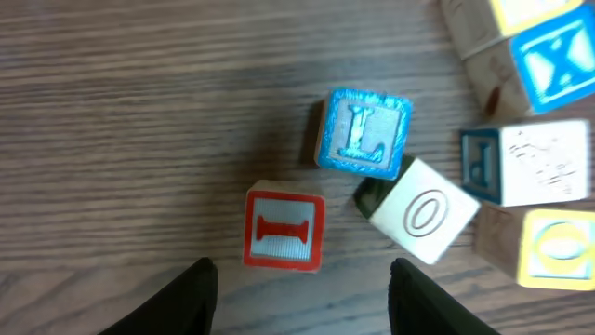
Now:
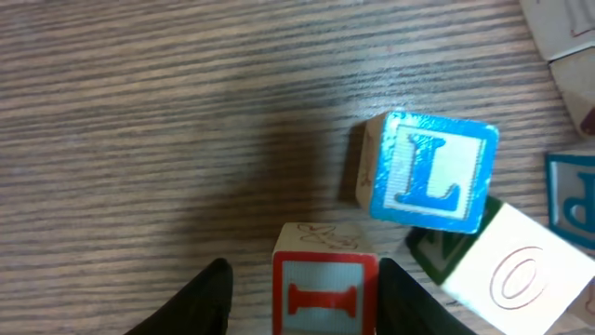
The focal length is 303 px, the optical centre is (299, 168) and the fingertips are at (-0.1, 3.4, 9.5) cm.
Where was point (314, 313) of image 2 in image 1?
[275, 240]
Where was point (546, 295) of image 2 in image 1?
[443, 225]
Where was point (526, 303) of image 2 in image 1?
[430, 232]
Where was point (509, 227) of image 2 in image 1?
[419, 175]
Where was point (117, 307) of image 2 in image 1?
[114, 248]
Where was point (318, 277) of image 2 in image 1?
[280, 212]
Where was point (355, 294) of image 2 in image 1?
[307, 225]
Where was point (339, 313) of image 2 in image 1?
[295, 239]
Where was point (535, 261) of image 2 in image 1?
[436, 201]
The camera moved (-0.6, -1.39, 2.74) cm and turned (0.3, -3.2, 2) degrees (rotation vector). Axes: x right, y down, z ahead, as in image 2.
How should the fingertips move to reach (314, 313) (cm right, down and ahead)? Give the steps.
Match in image 1: (275, 240)
Lens distortion: small
Corrected for the turn = (275, 240) rotated by (-0.3, 3.2, -2) degrees = (294, 242)
Disparity in y = 242 - 313 = -71 px
Pixels from centre = 242 - 168 = 74 px
Depth = (focal length * move down - pixels from centre * move ahead) / disparity = (303 * (-1.39) - 74 * 2.74) / (-71) = (-421.17 - 202.76) / (-71) = -623.93 / (-71) = 8.8 cm
Right of the camera = (x - centre x) * depth / focal length = (314 - 299) * 8.8 / 303 = 0.4 cm
Down from the camera = (y - centre y) * depth / focal length = (313 - 168) * 8.8 / 303 = 4.2 cm
Offset = (right, down, depth) - fingertips = (0.4, 4.2, 8.8) - (-0.1, 3.4, 9.5) = (0.5, 0.8, -0.7) cm
Between the fingers? yes
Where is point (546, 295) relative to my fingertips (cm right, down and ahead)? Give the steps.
Match in image 1: (443, 225)
Lens distortion: small
Corrected for the turn = (443, 225) rotated by (-0.3, 3.2, -2) degrees = (467, 223)
Disparity in x = 467 - 546 = -79 px
Pixels from centre = 467 - 299 = 168 px
Depth = (focal length * move right - pixels from centre * move ahead) / disparity = (303 * (-0.6) - 168 * 2.74) / (-79) = (-181.8 - 460.32) / (-79) = -642.12 / (-79) = 8.1 cm
Right of the camera = (x - centre x) * depth / focal length = (546 - 299) * 8.1 / 303 = 6.6 cm
Down from the camera = (y - centre y) * depth / focal length = (295 - 168) * 8.1 / 303 = 3.4 cm
Offset = (right, down, depth) - fingertips = (6.6, 3.4, 8.1) - (-0.1, 3.4, 9.5) = (6.7, 0.0, -1.4) cm
Between the fingers? no
